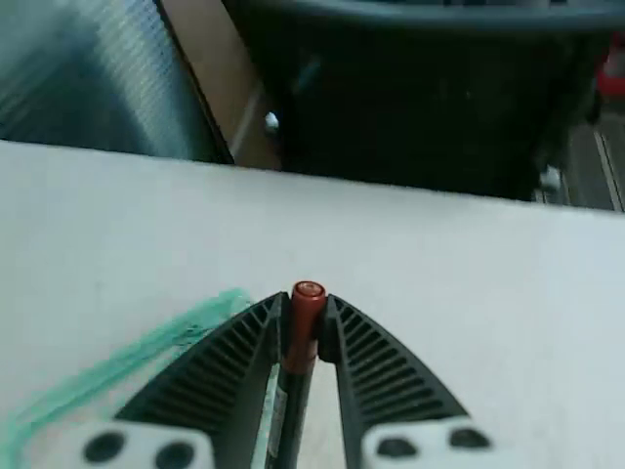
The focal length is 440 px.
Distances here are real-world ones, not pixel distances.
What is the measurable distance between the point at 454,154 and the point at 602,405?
1.271 feet

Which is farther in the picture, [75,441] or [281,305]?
[281,305]

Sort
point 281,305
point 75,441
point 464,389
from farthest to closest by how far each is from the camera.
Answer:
point 464,389, point 281,305, point 75,441

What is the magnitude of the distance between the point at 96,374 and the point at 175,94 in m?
0.97

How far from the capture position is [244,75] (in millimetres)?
1392

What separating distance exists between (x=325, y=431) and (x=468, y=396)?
0.13 metres

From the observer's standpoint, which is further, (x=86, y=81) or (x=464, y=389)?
(x=86, y=81)

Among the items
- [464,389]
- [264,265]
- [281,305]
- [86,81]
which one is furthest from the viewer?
[86,81]

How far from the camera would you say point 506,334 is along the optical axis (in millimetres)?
413

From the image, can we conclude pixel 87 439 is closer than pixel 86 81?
Yes

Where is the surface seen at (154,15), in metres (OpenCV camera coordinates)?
(-0.406, -0.533, 1.072)

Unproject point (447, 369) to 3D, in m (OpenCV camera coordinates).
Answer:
(0.113, 0.121, 0.397)

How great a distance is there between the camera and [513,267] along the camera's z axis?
1.503 feet

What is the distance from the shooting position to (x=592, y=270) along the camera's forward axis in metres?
0.45

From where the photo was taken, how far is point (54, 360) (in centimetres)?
43.5

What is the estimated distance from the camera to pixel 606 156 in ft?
5.28

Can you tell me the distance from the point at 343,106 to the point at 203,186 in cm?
21.8

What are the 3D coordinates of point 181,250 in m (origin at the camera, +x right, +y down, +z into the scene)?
(-0.163, 0.018, 0.511)

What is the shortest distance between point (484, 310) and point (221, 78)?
1072mm

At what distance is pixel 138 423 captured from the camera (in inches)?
3.12

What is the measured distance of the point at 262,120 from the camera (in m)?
1.51

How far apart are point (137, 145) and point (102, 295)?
75.4cm

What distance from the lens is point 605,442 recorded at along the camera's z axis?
348mm
